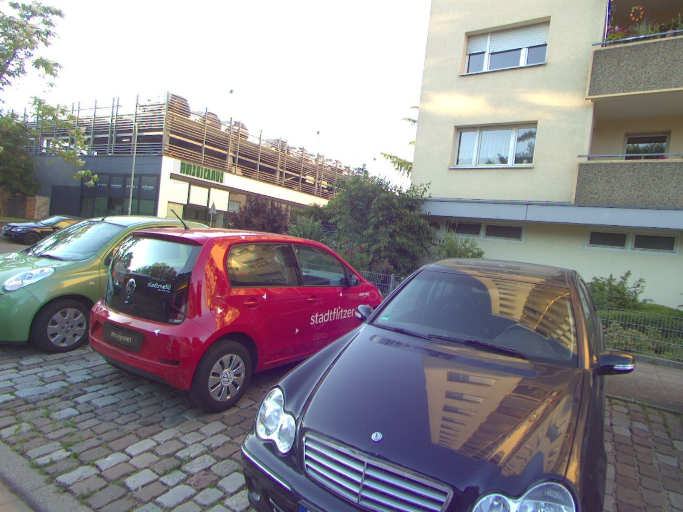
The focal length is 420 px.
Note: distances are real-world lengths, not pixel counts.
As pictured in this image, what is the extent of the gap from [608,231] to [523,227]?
205 cm

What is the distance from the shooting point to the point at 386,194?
12.3 metres

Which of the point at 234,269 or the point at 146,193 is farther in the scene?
the point at 146,193

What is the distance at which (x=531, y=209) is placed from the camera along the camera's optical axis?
10.9 metres

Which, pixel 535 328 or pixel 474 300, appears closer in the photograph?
pixel 535 328

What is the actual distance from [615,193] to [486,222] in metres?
3.34

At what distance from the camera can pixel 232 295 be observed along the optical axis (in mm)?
3601

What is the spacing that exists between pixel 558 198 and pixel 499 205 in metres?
1.55

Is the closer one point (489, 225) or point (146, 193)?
point (489, 225)

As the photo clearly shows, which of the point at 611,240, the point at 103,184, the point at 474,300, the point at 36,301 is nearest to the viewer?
the point at 474,300

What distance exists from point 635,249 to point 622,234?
469 millimetres

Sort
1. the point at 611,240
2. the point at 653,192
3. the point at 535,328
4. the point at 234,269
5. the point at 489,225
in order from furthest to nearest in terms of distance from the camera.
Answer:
1. the point at 489,225
2. the point at 611,240
3. the point at 653,192
4. the point at 234,269
5. the point at 535,328

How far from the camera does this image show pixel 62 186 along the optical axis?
34138mm

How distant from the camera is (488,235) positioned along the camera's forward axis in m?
12.4

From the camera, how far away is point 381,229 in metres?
12.0

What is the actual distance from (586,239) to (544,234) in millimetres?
1028

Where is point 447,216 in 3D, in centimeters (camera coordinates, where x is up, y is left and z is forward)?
(110, -312, 1230)

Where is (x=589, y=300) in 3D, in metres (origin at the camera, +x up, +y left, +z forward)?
(-0.34, -1.99, 3.31)

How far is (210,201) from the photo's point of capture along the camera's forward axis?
31162mm

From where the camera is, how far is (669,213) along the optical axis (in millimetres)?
9247

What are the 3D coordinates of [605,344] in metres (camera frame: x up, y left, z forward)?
(-0.66, -2.03, 3.16)

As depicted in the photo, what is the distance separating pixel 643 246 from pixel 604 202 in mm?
1432

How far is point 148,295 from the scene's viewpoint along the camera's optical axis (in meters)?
3.44
